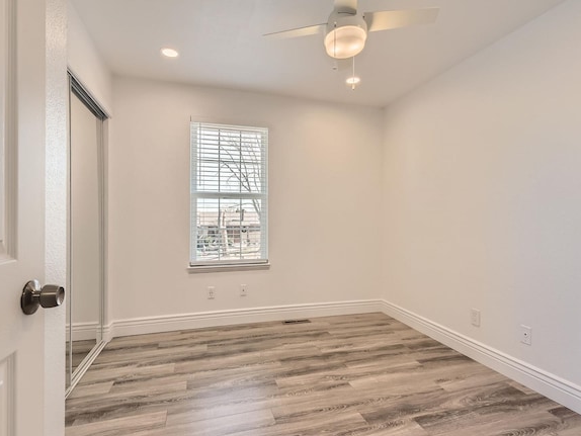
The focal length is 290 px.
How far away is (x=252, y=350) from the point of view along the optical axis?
2.43 meters

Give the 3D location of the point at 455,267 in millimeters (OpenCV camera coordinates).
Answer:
(1461, 443, 2565)

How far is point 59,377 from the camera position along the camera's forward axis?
1045 mm

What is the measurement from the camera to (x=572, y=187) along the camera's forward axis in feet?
5.97

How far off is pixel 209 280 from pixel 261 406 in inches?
58.9

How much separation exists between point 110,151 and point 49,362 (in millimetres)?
2160

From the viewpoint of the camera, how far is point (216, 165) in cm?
300

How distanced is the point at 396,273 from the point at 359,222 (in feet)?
2.37

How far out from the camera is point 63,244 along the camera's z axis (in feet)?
3.58

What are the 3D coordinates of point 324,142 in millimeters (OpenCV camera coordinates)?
(384, -871, 3333)

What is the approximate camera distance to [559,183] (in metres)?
1.88

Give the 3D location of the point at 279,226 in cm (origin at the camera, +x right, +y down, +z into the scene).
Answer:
(-12, 9, 317)

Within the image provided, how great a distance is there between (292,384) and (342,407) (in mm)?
378

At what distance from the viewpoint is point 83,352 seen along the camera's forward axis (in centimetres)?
208

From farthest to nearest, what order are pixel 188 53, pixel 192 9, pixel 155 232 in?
pixel 155 232, pixel 188 53, pixel 192 9

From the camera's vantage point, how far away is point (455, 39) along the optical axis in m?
2.25

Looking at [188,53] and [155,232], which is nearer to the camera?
[188,53]

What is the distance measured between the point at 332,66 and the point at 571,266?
2246 mm

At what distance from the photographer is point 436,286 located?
2.76 metres

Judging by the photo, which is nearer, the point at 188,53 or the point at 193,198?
the point at 188,53

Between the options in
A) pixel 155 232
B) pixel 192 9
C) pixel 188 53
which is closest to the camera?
pixel 192 9

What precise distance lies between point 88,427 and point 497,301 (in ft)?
9.27
